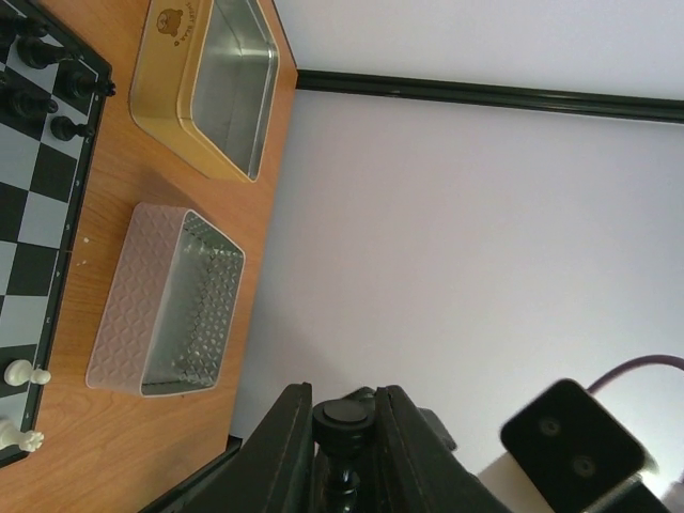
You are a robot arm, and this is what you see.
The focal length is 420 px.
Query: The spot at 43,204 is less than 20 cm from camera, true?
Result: No.
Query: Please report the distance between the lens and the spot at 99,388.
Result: ~36.8 cm.
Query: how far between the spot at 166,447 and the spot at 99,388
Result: ~17.4 cm.
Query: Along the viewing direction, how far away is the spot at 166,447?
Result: ~50.0 cm.
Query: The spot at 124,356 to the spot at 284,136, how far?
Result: ~54.3 cm.
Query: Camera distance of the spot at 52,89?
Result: ~26.0 cm.
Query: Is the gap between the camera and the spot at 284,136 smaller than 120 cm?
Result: Yes.
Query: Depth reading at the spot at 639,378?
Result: ~70.5 cm.
